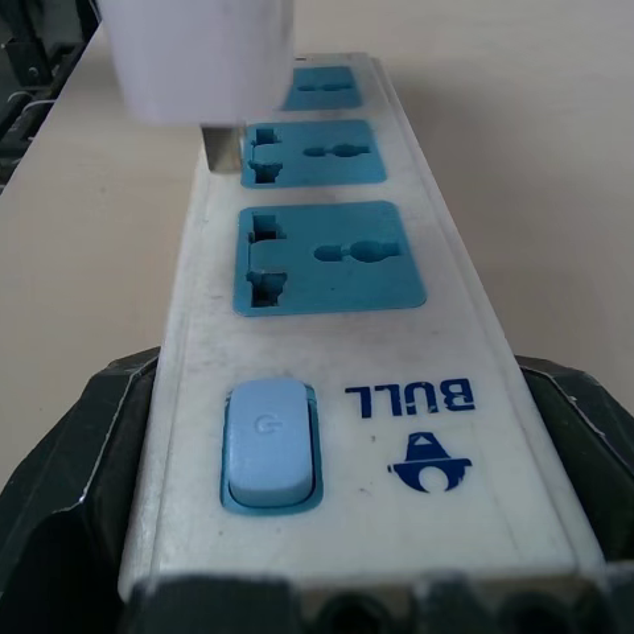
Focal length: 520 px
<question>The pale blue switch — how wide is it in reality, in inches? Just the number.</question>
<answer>0.4</answer>
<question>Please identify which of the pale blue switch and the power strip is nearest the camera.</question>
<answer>pale blue switch</answer>
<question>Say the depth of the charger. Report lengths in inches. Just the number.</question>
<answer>2.4</answer>
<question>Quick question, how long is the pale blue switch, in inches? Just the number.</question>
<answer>0.6</answer>
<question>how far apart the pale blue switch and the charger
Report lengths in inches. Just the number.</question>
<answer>1.8</answer>
